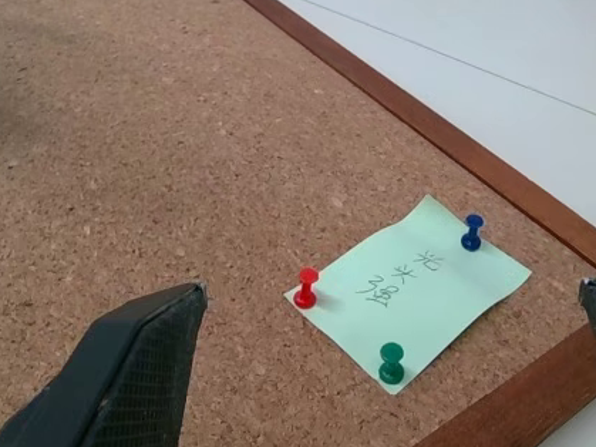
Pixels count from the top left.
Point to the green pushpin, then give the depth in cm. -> column 391, row 366, 16.5 centimeters
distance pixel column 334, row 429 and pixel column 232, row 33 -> Approximately 24.6 centimeters
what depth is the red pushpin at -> Approximately 18.0 centimeters
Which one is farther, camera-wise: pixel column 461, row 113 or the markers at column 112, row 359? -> No markers in view
